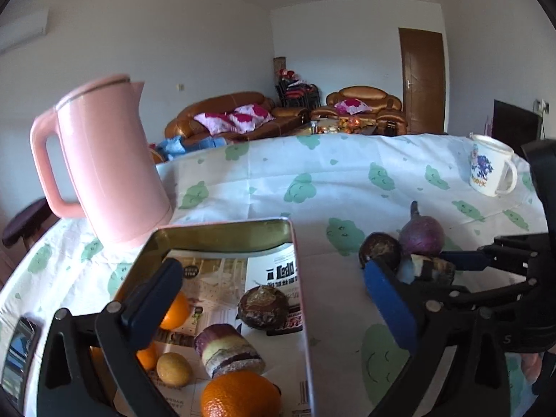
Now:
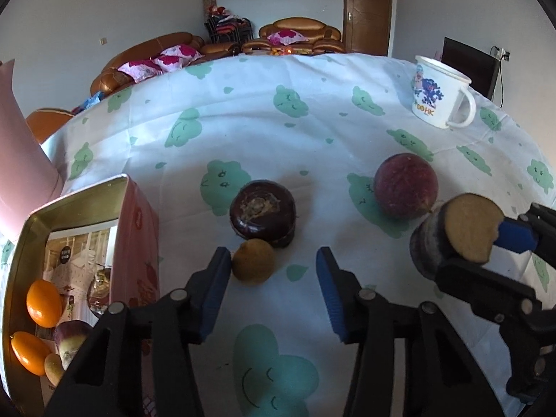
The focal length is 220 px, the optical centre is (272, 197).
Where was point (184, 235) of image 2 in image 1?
[319, 267]
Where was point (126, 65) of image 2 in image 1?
[202, 115]
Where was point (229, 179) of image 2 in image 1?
[347, 231]
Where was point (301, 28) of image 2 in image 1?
[365, 97]
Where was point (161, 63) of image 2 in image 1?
[235, 119]
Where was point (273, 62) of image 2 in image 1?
[366, 142]
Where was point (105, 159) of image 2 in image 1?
[223, 200]
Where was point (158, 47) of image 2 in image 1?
[232, 103]
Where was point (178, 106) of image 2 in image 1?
[293, 169]
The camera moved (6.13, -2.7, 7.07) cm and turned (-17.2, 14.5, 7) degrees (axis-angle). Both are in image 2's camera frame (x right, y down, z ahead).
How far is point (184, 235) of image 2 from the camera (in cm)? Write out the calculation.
Match in image 1: (319, 267)
Lens distortion: too large to triangulate
Depth ≈ 15.2 cm
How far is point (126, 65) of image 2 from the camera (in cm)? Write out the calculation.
Match in image 1: (202, 115)
Lens distortion: too large to triangulate
Depth ≈ 162.4 cm
